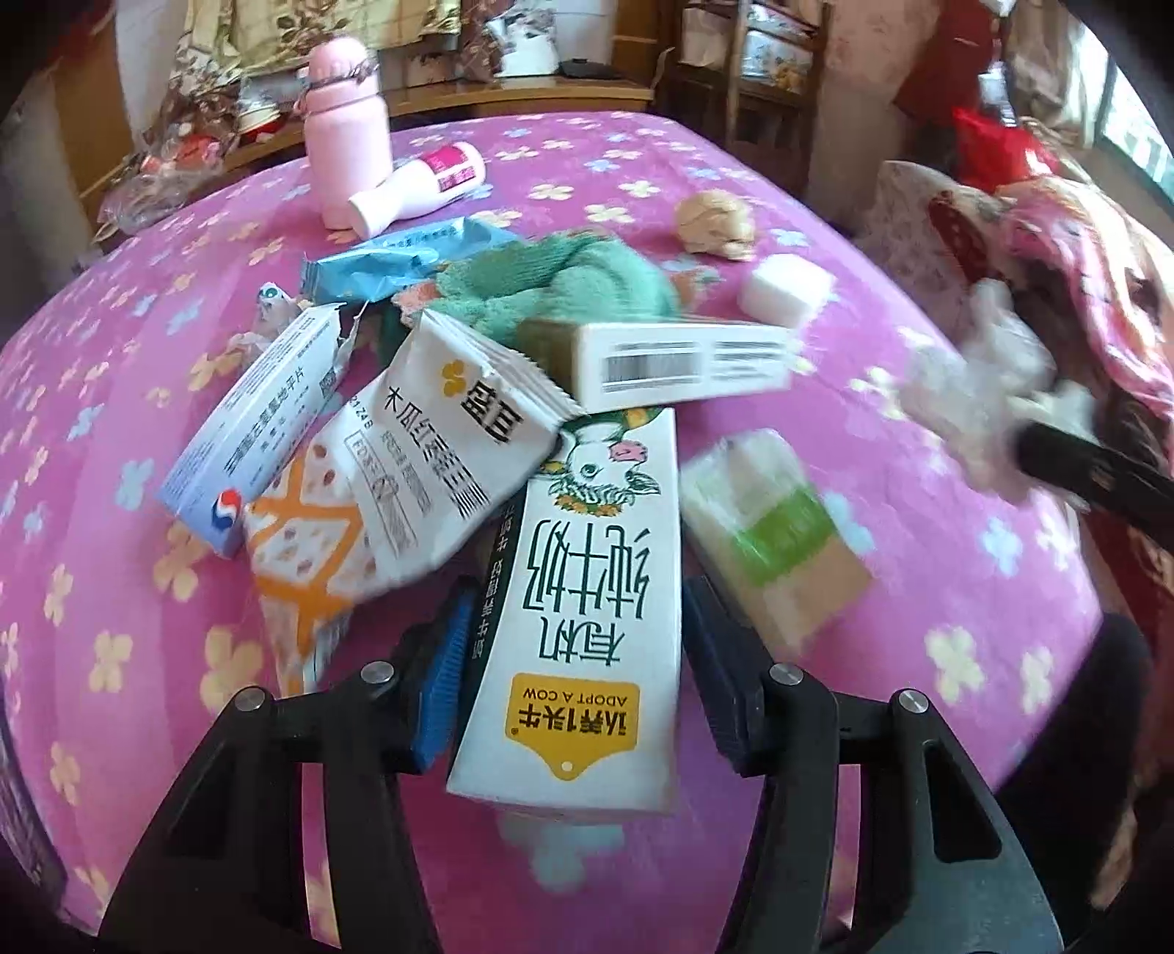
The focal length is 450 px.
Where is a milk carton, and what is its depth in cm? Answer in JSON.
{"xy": [572, 667], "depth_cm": 9.0}
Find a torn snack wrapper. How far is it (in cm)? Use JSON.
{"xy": [422, 455], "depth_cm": 12.3}
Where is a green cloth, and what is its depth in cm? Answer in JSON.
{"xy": [564, 276], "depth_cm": 17.9}
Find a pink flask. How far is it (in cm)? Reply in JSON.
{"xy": [348, 137], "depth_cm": 22.8}
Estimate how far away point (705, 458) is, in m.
0.164
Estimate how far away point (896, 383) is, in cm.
22.9
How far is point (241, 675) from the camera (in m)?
0.122
